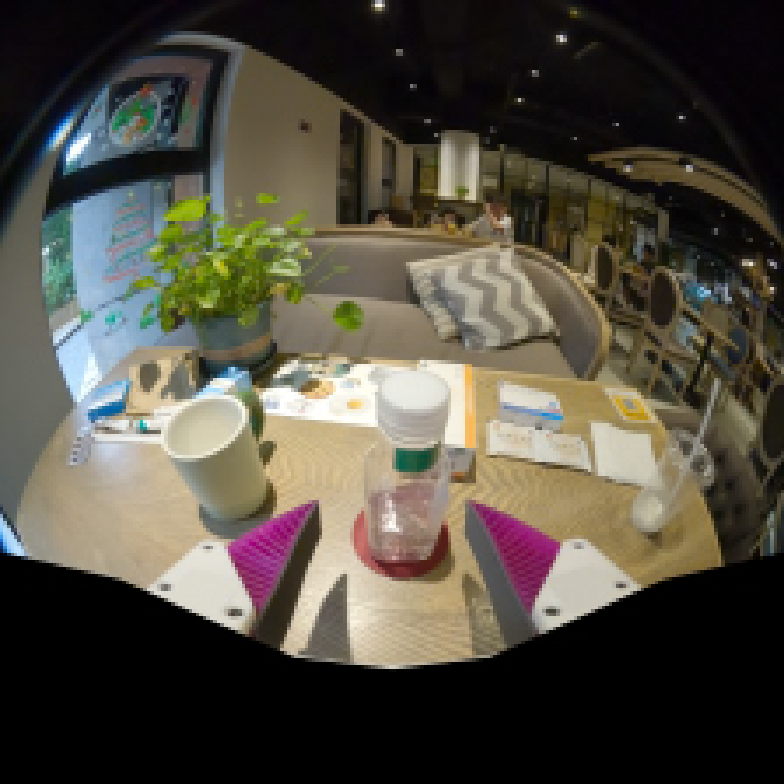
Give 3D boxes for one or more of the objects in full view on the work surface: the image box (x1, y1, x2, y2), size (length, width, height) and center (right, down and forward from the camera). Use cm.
1. white ceramic cup: [161, 396, 270, 522]; [9.0, 8.4, 9.5]; [-16.4, 6.7, 25.3] cm

